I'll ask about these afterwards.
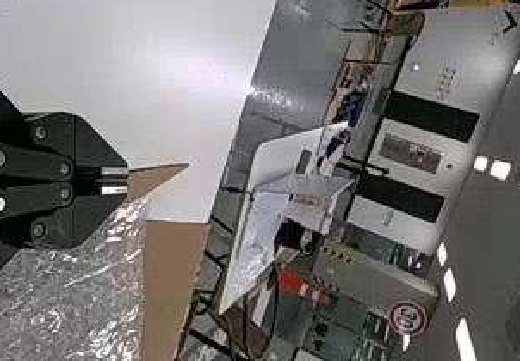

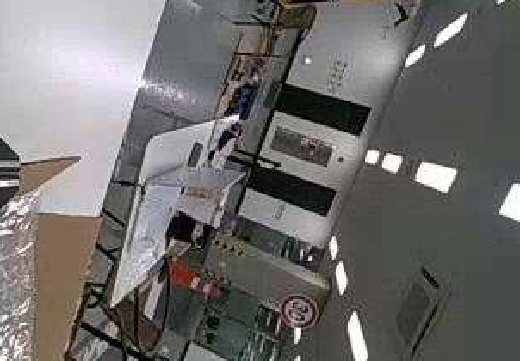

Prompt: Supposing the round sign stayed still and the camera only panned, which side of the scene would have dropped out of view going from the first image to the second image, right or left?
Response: left

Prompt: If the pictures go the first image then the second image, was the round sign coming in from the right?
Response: yes

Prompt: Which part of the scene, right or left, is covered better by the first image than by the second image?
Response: left

